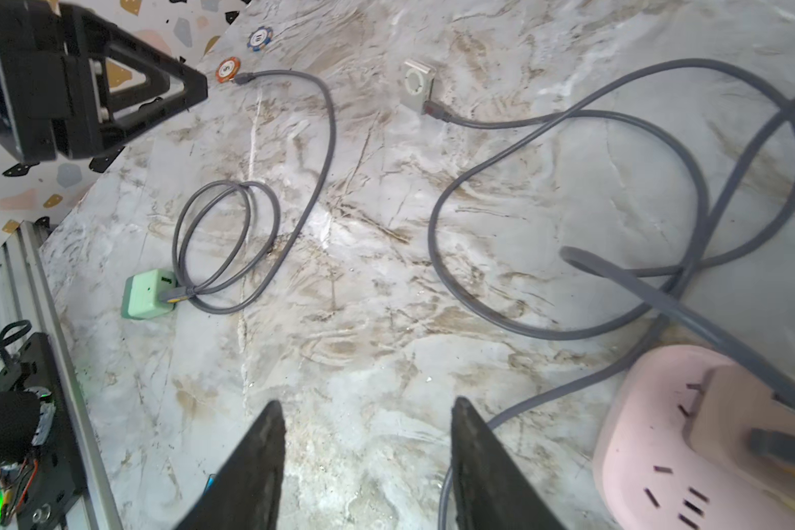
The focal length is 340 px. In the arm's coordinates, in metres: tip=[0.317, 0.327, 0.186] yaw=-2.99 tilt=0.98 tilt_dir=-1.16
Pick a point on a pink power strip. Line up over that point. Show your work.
Pink power strip: pixel (662, 488)
Spot straight below the gripper: (455, 412)
Offset right in the image ≈ 0.099 m
Offset up in the image ≈ -0.028 m
Image right, in the arm's axes = (cos(yaw), sin(yaw)) = (cos(-2.99), sin(-2.99)) = (-0.989, -0.151)
Image up, in the arm's axes = (-sin(yaw), cos(yaw)) = (0.151, -0.989)
Move = offset right * image right + offset up * image up = 0.099 * (-0.989, -0.151) + (-0.028) * (0.151, -0.989) = (-0.102, 0.013) m
Goal = tip + move = (0.317, 0.327) + (-0.102, 0.013) = (0.215, 0.340) m
Length of the move = sqrt((-0.102)^2 + 0.013^2) = 0.103 m
Already lined up (within 0.02 m)? 0.103 >= 0.02, so no
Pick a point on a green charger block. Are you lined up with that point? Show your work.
Green charger block: pixel (141, 305)
Spot straight below the gripper: (455, 412)
Offset right in the image ≈ -0.293 m
Offset up in the image ≈ 0.084 m
Image right, in the arm's axes = (cos(yaw), sin(yaw)) = (cos(-2.99), sin(-2.99)) = (-0.989, -0.151)
Image up, in the arm's axes = (-sin(yaw), cos(yaw)) = (0.151, -0.989)
Move = offset right * image right + offset up * image up = -0.293 * (-0.989, -0.151) + 0.084 * (0.151, -0.989) = (0.302, -0.039) m
Goal = tip + move = (0.317, 0.327) + (0.302, -0.039) = (0.619, 0.288) m
Length of the move = sqrt(0.302^2 + (-0.039)^2) = 0.305 m
Lined up (within 0.02 m)? 0.305 >= 0.02, so no
